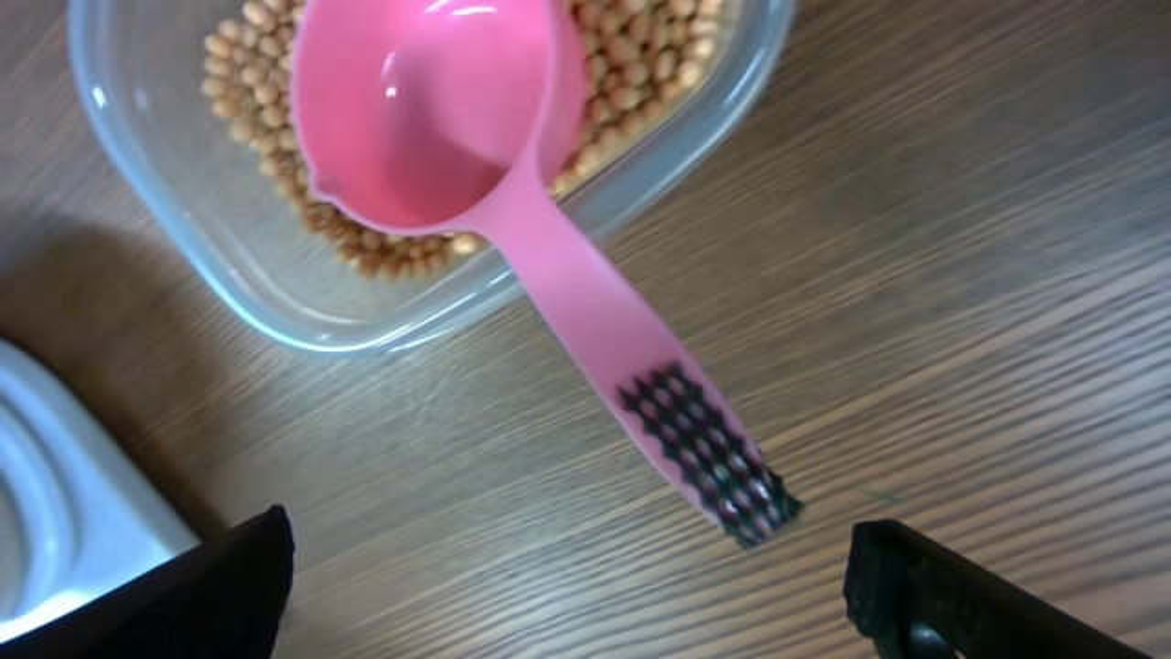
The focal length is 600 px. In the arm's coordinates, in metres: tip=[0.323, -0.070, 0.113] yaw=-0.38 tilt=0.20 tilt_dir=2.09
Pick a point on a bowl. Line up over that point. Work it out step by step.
Bowl: pixel (326, 312)
Spot straight below the gripper: (636, 324)
Gap right in the image ~ -0.076 m
Gap up in the image ~ 0.019 m
Image right, in the arm's axes = (cos(yaw), sin(yaw)) = (cos(-0.38), sin(-0.38)) = (0.929, -0.371)
Image up, in the arm's axes = (-sin(yaw), cos(yaw)) = (0.371, 0.929)
Move = gap right * image right + gap up * image up = -0.076 * (0.929, -0.371) + 0.019 * (0.371, 0.929) = (-0.064, 0.046) m
New position = tip + move = (0.323, -0.070) + (-0.064, 0.046) = (0.259, -0.024) m
Distance to move = sqrt((-0.064)**2 + 0.046**2) = 0.079 m
Lined up before moving (within 0.02 m)? 0.079 >= 0.02, so no
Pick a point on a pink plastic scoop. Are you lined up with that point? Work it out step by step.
Pink plastic scoop: pixel (441, 81)
Spot straight below the gripper: (636, 324)
Gap right in the image ~ -0.054 m
Gap up in the image ~ 0.079 m
Image right, in the arm's axes = (cos(yaw), sin(yaw)) = (cos(-0.38), sin(-0.38)) = (0.929, -0.371)
Image up, in the arm's axes = (-sin(yaw), cos(yaw)) = (0.371, 0.929)
Move = gap right * image right + gap up * image up = -0.054 * (0.929, -0.371) + 0.079 * (0.371, 0.929) = (-0.021, 0.093) m
New position = tip + move = (0.323, -0.070) + (-0.021, 0.093) = (0.302, 0.023) m
Distance to move = sqrt((-0.021)**2 + 0.093**2) = 0.095 m
Lined up (within 0.02 m)? 0.095 >= 0.02, so no
